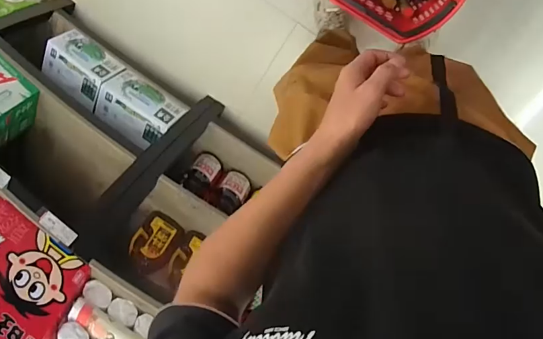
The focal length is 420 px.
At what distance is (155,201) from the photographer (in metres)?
1.076

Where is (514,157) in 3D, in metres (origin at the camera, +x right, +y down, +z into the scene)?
(0.290, -0.014, 0.439)

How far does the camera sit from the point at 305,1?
1.199m

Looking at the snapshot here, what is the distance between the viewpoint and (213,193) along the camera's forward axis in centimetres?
129.0

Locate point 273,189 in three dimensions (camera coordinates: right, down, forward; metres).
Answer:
(0.002, 0.020, 0.416)

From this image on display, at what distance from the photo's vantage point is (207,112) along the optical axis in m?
1.352

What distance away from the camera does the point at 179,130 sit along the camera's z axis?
1.200 metres

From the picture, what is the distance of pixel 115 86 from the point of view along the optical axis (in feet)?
4.040

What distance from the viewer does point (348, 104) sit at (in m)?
0.429

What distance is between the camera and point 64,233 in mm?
784

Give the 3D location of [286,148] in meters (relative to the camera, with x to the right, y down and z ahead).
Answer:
(0.022, -0.030, 0.592)

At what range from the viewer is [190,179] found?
4.173 ft
